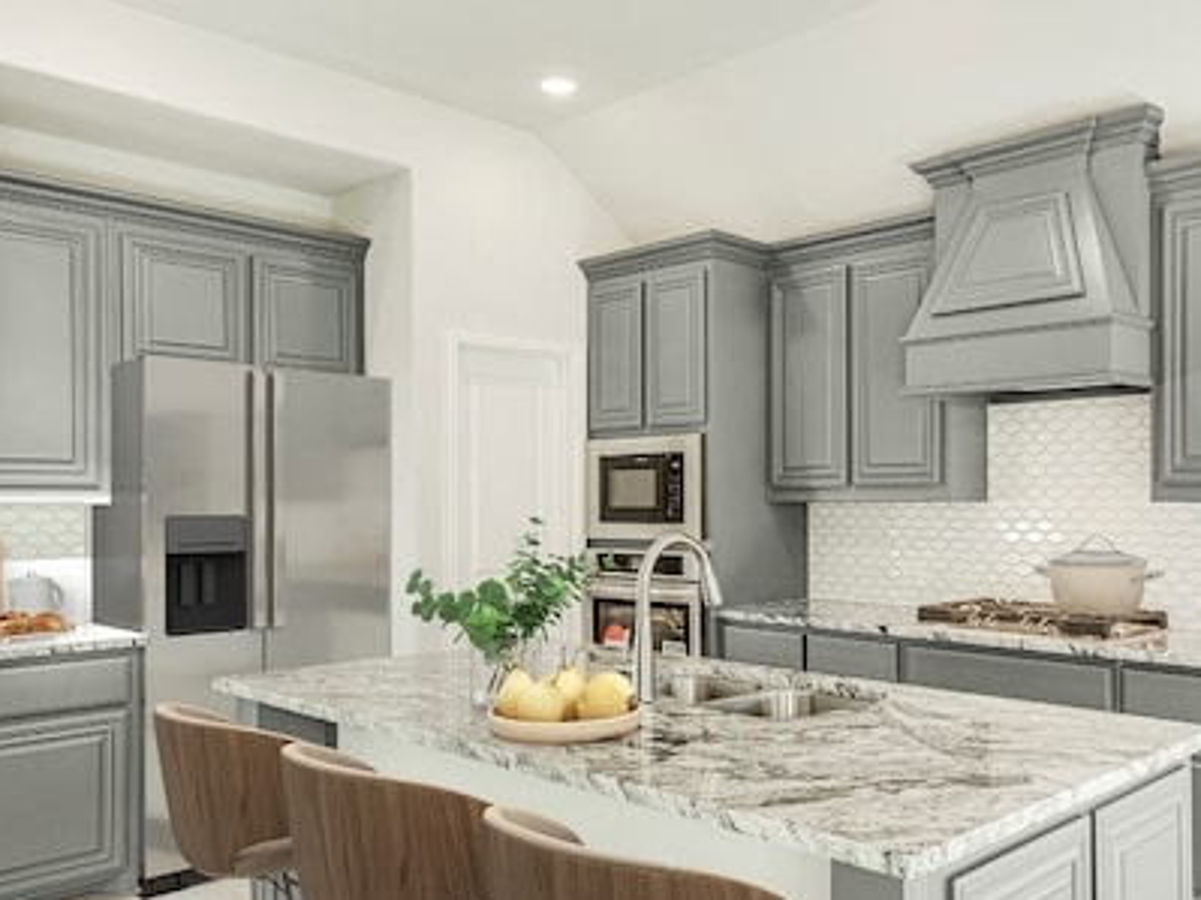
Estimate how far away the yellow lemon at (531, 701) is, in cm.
222.1
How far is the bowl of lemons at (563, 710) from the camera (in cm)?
224.1
